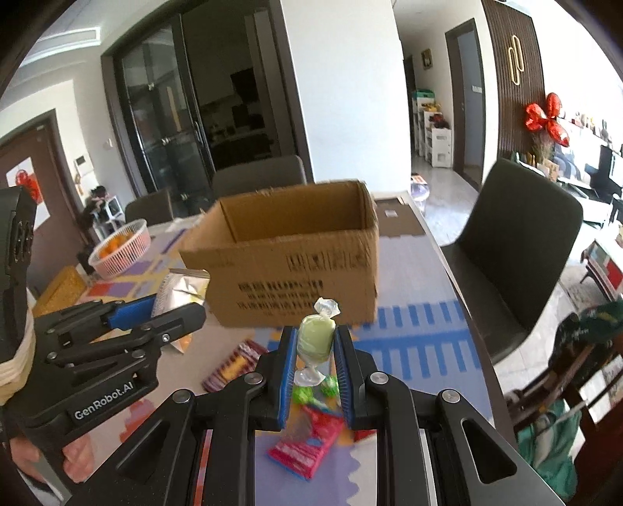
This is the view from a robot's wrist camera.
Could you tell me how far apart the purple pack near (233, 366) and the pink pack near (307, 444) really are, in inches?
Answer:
5.3 in.
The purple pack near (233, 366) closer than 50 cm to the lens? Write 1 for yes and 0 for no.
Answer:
1
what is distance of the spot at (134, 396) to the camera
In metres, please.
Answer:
0.064 m.
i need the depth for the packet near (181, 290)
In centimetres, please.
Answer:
13.8 cm.
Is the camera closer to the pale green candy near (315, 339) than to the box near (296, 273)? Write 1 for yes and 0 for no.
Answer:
1
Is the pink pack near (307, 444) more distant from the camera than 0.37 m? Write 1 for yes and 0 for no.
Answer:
0
